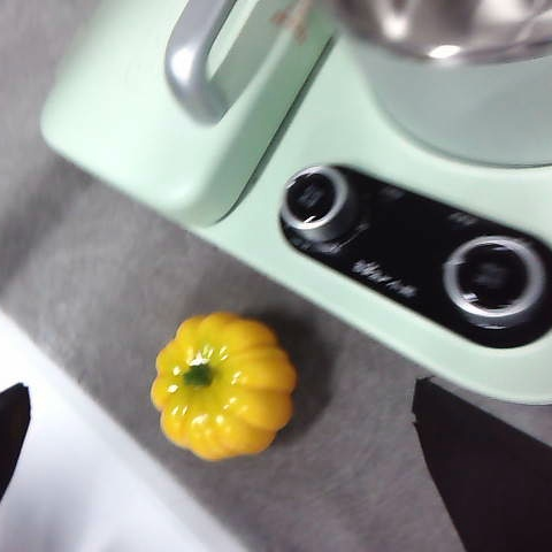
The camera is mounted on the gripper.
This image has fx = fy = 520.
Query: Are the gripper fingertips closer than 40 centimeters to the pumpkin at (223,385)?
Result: Yep.
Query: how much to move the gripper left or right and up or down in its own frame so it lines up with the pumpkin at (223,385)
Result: Right: 0.1 centimeters, down: 8.0 centimeters.
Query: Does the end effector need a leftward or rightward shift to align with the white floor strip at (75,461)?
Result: Left.
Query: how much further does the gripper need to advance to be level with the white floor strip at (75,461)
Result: ~19.6 centimeters.
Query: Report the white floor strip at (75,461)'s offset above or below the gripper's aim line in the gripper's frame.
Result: Down: 18.8 centimeters.
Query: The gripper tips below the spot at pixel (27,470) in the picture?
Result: Nope.
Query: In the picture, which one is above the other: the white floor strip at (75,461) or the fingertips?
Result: The fingertips.
